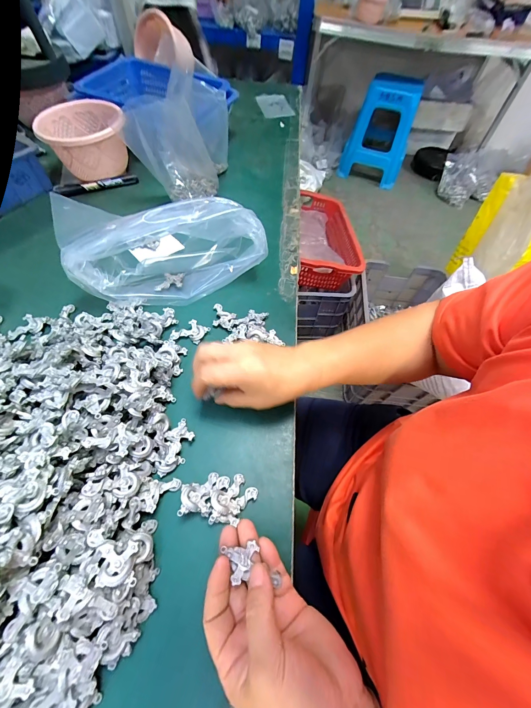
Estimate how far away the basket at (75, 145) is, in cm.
52.7
